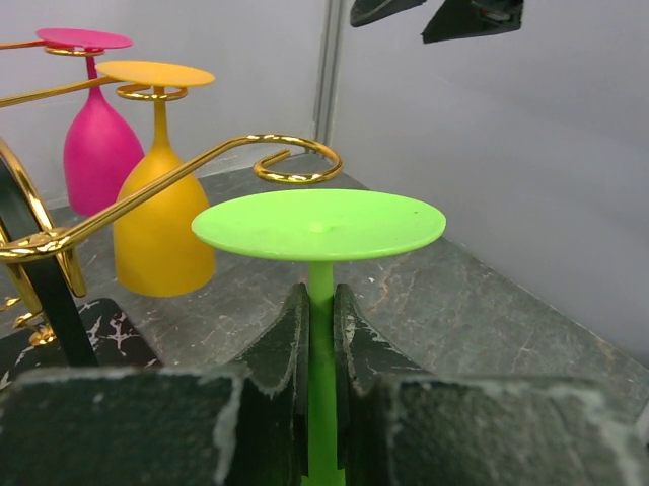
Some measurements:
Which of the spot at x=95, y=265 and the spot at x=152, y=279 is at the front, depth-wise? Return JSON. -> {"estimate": "spot at x=152, y=279"}
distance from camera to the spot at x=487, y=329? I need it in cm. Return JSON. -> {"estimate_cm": 50.0}
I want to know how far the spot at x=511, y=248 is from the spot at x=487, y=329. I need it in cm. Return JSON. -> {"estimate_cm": 19.2}
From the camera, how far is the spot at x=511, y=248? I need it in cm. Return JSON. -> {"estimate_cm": 63.5}
